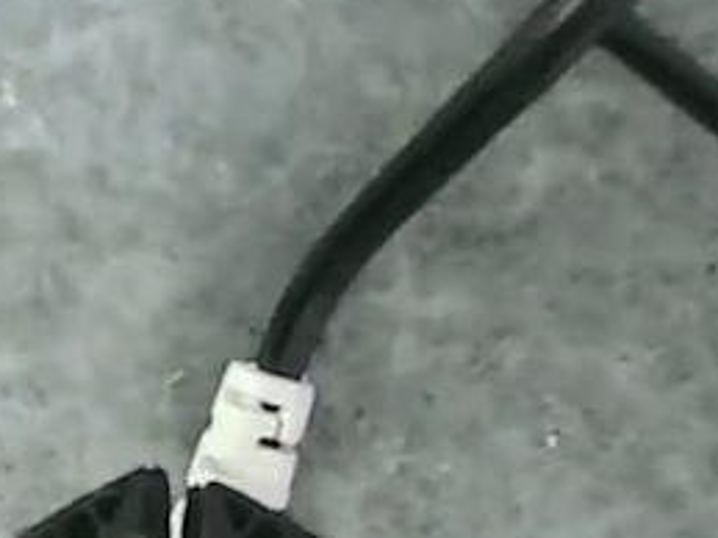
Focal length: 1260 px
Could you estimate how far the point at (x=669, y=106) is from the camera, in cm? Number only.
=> 13.0
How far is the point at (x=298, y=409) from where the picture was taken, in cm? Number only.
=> 13.1
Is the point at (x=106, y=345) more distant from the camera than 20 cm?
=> no
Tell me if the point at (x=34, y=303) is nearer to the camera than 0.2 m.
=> yes
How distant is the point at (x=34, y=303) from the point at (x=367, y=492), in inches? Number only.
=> 1.6
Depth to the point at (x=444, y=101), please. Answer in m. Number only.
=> 0.128
